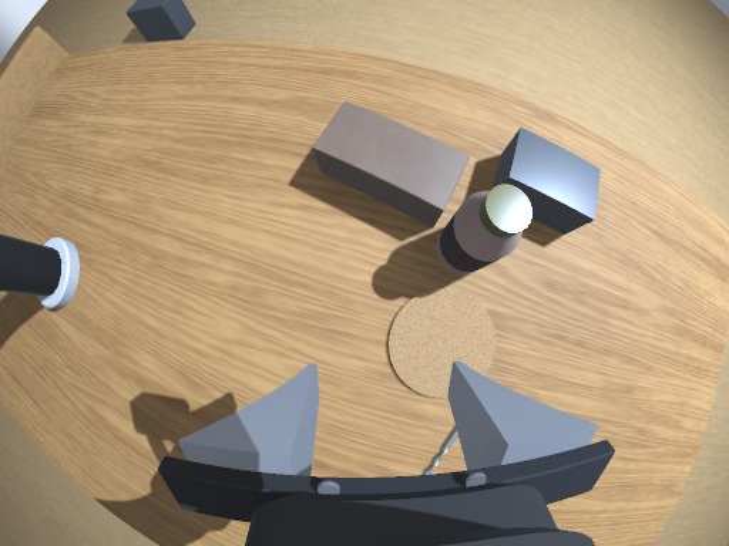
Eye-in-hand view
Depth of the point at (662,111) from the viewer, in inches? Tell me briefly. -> The depth is 38 inches.
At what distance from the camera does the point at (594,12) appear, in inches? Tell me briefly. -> The point at (594,12) sits about 42 inches away.
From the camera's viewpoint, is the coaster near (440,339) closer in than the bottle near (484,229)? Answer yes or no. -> no
